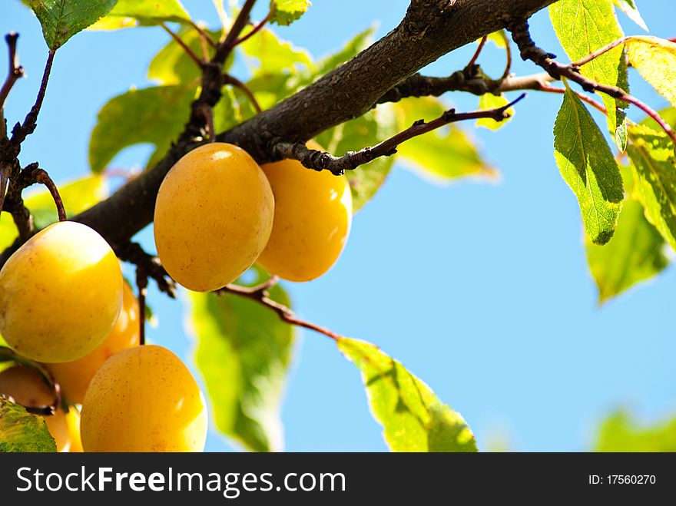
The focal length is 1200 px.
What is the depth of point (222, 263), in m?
0.322
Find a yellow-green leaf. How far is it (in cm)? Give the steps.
Position in the image: (588, 168)
Endpoints: (566, 88), (609, 239)
Span in pixels = √((609 - 566)² + (239 - 88)²) = 157 px
Physical span ≈ 4.3 cm
Depth = focal length × physical span / span in pixels = 1200 × 4.3 / 157 = 32.9 cm
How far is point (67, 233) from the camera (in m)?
0.310
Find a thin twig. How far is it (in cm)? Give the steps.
Position in the image: (383, 146)
Endpoints: (280, 155), (524, 95)
Span in pixels = √((524 - 280)² + (155 - 95)²) = 251 px
Physical span ≈ 6.2 cm
Depth = focal length × physical span / span in pixels = 1200 × 6.2 / 251 = 29.6 cm
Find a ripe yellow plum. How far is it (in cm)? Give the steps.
Position in the image: (213, 216)
Endpoints: (194, 290), (231, 144)
Span in pixels = √((231 - 194)² + (290 - 144)²) = 151 px
Physical span ≈ 4.1 cm
Depth = focal length × physical span / span in pixels = 1200 × 4.1 / 151 = 32.6 cm
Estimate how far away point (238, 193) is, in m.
0.324
